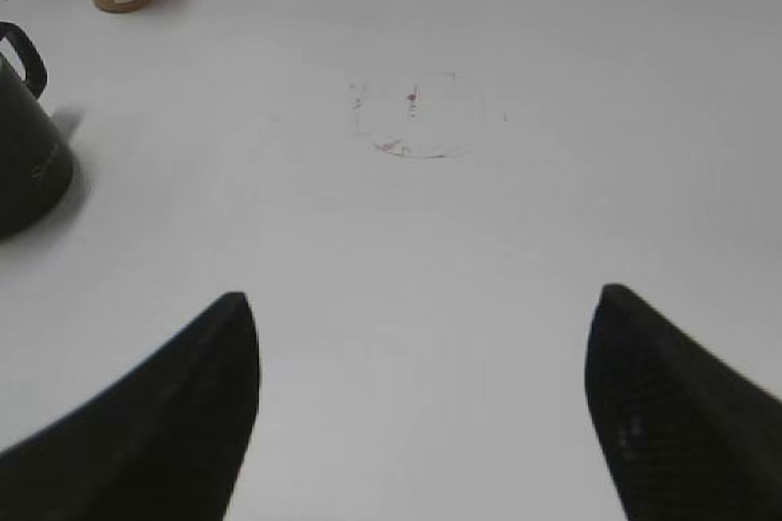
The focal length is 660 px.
Along the tool axis, the handle sits beyond the tool tip by 33.3 cm.
To line up with the handle, the gripper must shift left.
The left-right offset of the black mug with respect to the end effector is 21.3 cm left.
